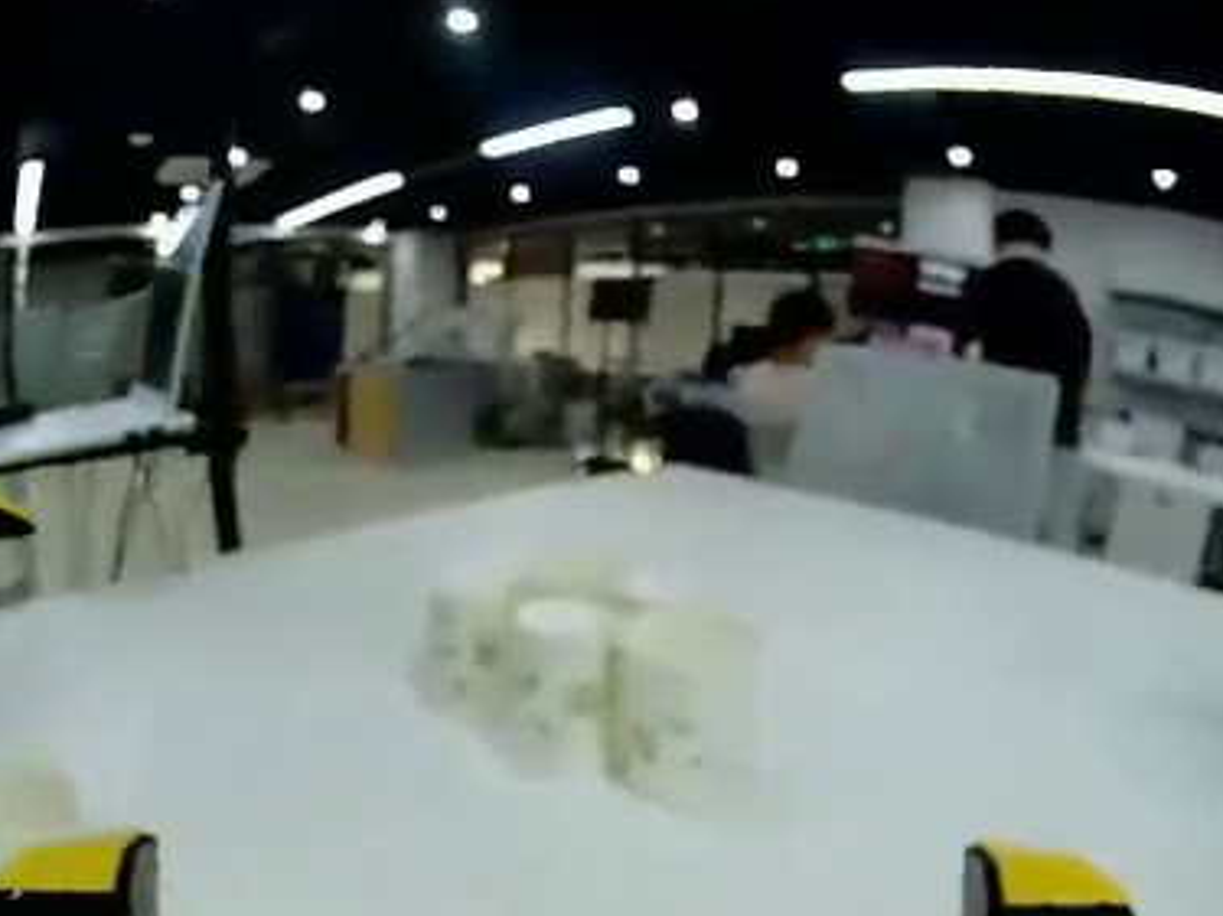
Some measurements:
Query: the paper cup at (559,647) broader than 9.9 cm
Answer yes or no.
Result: no
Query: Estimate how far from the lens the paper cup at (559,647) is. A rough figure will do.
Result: Depth: 34 cm.
